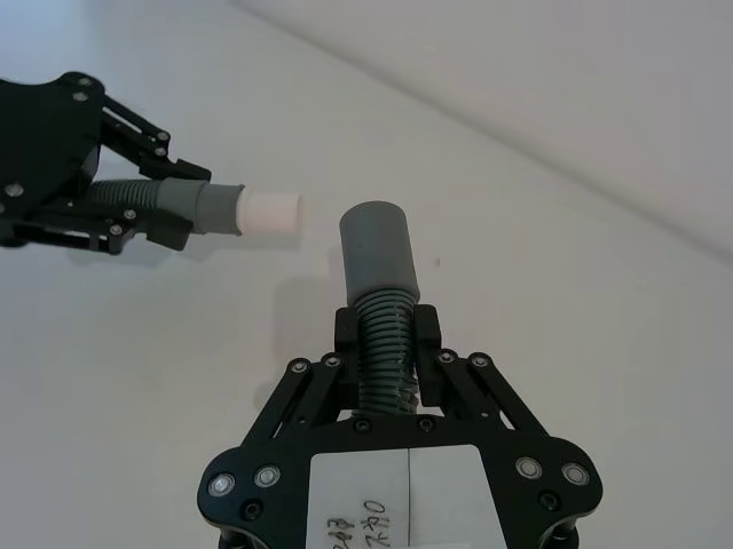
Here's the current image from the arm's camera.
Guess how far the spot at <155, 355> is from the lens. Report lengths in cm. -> 21.1 cm
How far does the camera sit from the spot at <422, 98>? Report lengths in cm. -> 32.8 cm
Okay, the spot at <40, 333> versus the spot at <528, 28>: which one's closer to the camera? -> the spot at <40, 333>
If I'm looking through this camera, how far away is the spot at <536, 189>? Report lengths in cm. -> 28.3 cm
